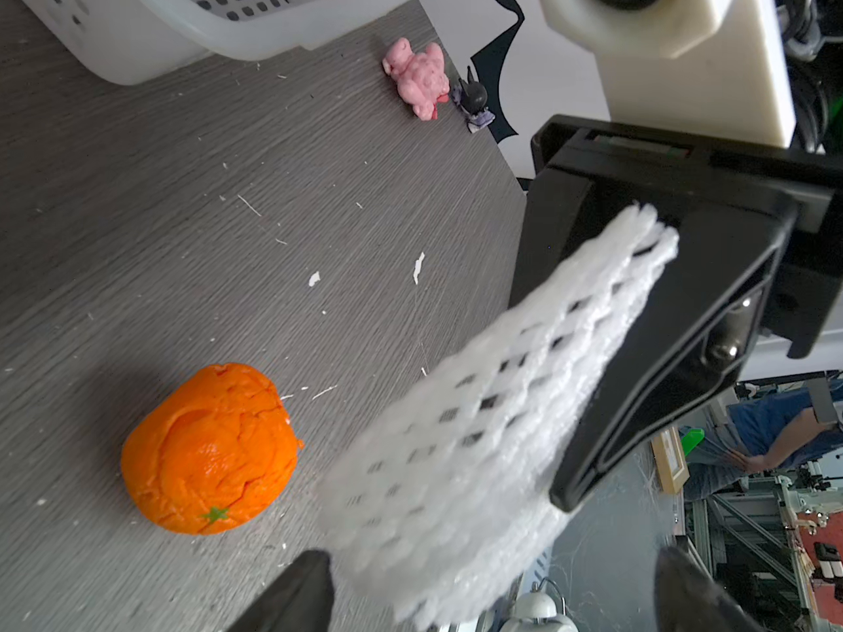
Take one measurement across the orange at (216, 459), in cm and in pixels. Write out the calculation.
Real size ~ 5.7 cm
Opposite edges: (165, 400), (261, 511)
Size in the image = sqrt((261 - 165)**2 + (511 - 400)**2) = 147 px
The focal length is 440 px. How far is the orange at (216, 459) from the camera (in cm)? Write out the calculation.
Depth = focal length * real size / size in the image = 440 * 5.7 / 147 = 17.1 cm
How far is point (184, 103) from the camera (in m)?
0.256
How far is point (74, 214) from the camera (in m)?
0.200
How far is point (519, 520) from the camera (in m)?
0.095
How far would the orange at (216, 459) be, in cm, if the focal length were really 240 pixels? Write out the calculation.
Depth = focal length * real size / size in the image = 240 * 5.7 / 147 = 9.3 cm
